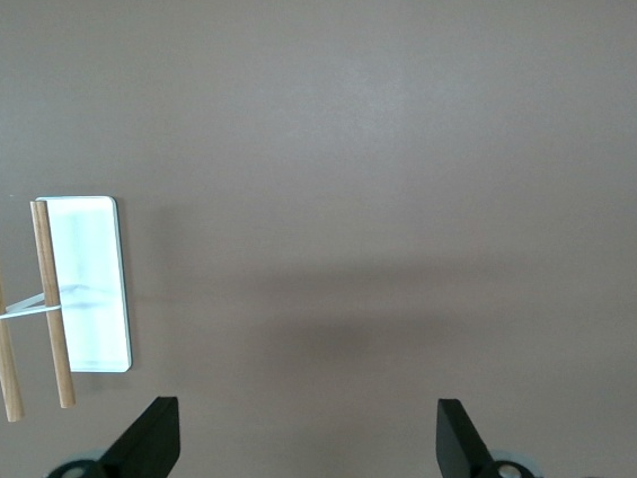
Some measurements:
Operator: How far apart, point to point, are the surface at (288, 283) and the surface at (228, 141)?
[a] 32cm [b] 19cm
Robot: [b]
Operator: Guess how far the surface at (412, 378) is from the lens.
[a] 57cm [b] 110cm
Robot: [a]
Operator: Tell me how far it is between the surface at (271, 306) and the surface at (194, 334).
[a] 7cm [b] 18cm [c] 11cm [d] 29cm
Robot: [c]
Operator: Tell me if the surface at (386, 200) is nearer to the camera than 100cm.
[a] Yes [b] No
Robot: [a]
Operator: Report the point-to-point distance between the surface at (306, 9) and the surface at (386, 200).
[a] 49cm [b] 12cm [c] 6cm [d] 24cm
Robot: [d]
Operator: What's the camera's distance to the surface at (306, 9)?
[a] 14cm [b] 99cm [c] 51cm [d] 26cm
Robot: [c]
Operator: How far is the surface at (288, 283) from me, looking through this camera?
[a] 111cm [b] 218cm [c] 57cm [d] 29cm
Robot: [c]
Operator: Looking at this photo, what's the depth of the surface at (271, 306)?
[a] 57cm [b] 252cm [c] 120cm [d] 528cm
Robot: [a]
